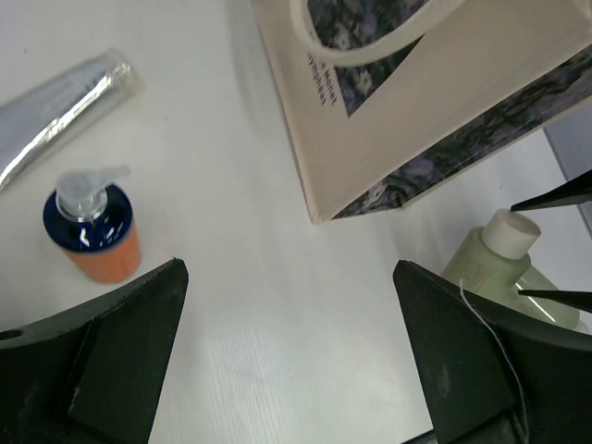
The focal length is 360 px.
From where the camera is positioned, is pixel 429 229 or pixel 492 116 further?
pixel 429 229

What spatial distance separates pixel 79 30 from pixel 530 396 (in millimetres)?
542

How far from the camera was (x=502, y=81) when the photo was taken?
241 millimetres

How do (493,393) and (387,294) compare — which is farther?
(387,294)

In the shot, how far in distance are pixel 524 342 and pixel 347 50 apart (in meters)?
0.368

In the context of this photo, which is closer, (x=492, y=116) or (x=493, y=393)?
(x=493, y=393)

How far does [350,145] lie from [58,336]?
0.345m

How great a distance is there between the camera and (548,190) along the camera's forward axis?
64.9 centimetres

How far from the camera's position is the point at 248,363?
37.8 centimetres

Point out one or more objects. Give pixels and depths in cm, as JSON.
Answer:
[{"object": "orange bottle", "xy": [94, 234], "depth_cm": 24.0}, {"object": "bag", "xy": [416, 102], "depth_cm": 30.3}, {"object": "silver tube", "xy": [57, 124], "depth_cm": 36.1}]

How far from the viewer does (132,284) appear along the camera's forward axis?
11.4cm

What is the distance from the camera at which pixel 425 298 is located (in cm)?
12.0

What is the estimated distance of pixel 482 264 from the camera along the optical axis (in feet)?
1.299

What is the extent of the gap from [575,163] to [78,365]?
0.892m

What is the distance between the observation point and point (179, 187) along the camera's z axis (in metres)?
0.411

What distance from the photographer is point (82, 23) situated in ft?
1.416

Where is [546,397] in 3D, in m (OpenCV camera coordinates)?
(0.044, 0.030, 0.063)

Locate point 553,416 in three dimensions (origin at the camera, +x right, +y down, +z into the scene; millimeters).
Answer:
(46, 34, 64)
